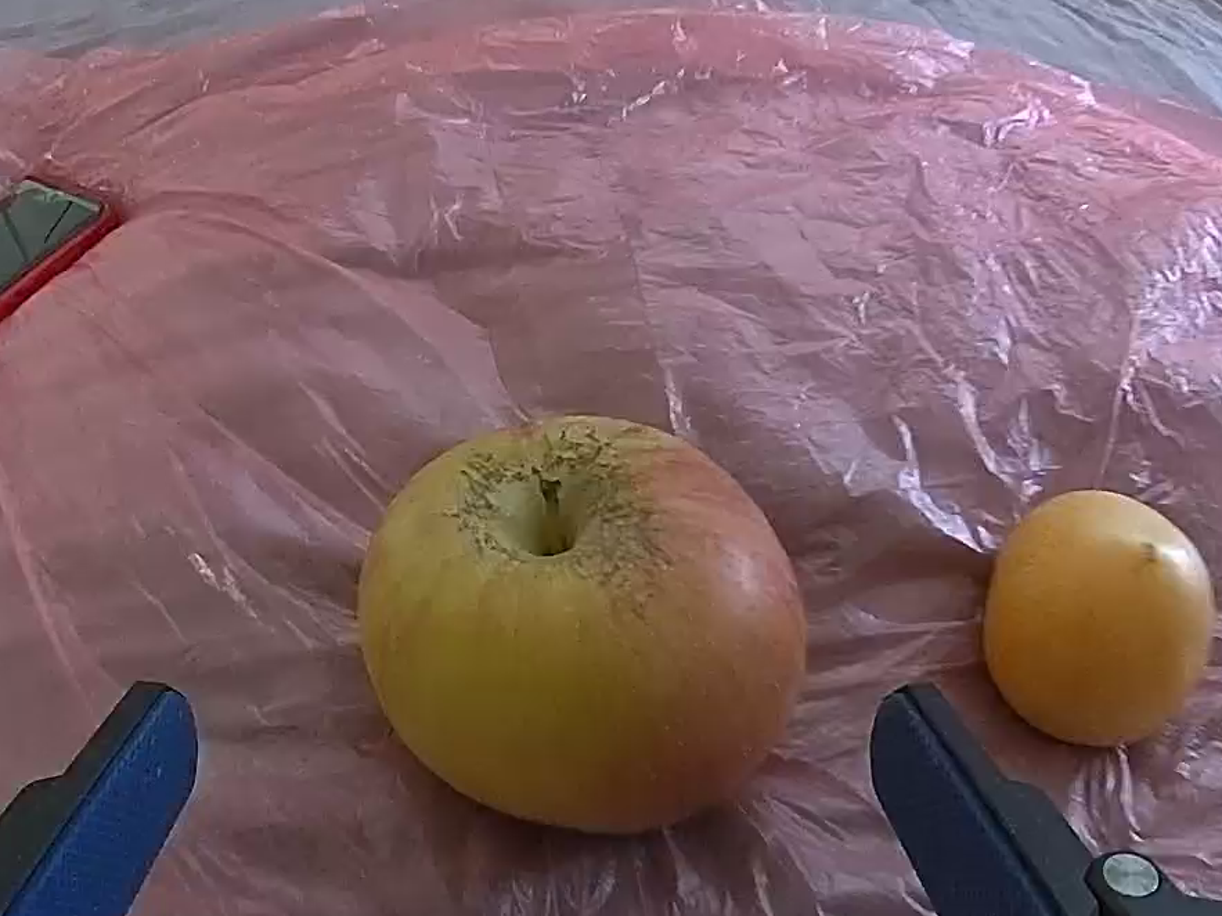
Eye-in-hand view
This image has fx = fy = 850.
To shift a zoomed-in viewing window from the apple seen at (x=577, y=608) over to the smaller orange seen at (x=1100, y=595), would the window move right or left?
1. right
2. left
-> 1
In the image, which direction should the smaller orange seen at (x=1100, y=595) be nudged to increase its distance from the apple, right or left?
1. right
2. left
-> 1
